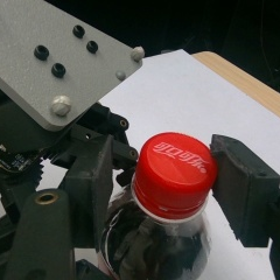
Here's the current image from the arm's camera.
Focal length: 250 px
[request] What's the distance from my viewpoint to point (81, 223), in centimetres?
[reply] about 7.4 centimetres
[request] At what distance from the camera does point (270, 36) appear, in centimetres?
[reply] about 139.1 centimetres
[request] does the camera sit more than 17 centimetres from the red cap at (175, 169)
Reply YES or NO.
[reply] NO
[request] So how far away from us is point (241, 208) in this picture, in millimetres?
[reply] about 79 millimetres
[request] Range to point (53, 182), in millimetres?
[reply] about 310 millimetres
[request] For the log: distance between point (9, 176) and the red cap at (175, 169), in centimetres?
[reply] about 7.8 centimetres
